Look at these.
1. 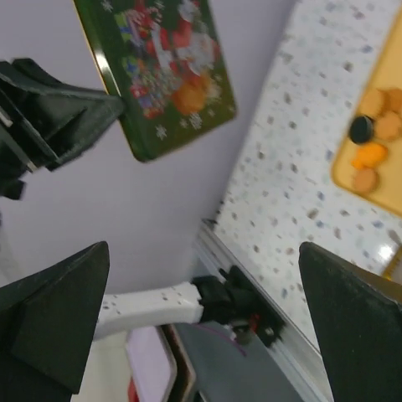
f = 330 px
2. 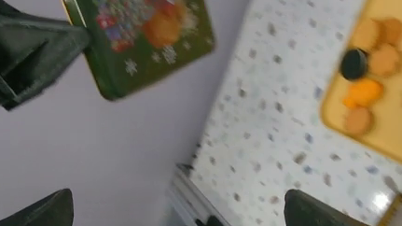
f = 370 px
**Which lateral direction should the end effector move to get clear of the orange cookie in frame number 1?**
Left.

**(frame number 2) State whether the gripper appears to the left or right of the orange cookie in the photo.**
Left.

